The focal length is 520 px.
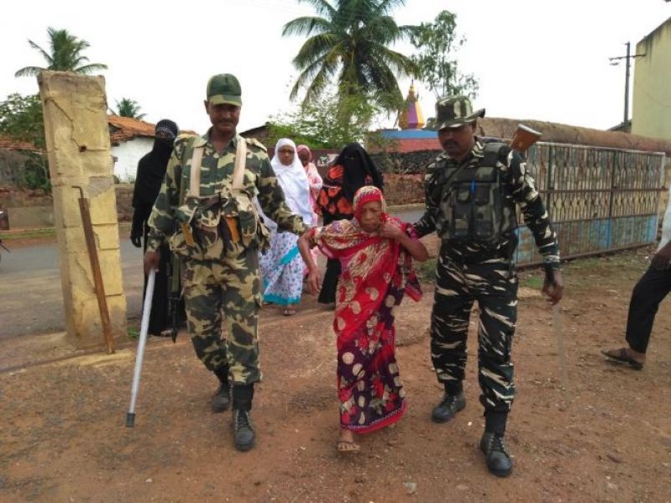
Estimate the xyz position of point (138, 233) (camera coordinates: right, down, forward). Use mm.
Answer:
(-1709, -161, 4487)

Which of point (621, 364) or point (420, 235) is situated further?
point (621, 364)

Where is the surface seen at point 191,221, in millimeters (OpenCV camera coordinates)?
(-726, -153, 2609)

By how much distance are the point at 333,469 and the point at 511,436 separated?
1.02 metres

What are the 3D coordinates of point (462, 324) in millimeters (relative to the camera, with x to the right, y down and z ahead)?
(689, 397, 2803)

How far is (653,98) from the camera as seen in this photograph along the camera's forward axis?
18.8 meters

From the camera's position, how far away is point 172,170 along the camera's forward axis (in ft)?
9.28

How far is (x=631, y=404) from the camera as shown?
3.25m

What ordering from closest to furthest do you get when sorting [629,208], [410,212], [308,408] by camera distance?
[308,408]
[629,208]
[410,212]

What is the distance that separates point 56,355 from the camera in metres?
3.92

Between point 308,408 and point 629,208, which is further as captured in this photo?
point 629,208

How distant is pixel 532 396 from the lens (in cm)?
331

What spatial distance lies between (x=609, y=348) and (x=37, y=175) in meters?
17.4

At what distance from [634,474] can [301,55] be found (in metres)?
23.3

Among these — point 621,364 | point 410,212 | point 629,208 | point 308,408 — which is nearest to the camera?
point 308,408

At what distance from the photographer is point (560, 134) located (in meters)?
7.33

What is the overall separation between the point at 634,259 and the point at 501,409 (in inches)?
279

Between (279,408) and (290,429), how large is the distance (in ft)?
0.90

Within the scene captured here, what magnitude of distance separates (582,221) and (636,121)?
1482 centimetres

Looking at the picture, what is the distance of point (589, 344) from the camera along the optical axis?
171 inches

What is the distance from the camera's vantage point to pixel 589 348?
428 cm

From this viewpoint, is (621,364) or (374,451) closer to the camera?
(374,451)

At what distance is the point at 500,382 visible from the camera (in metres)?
2.55
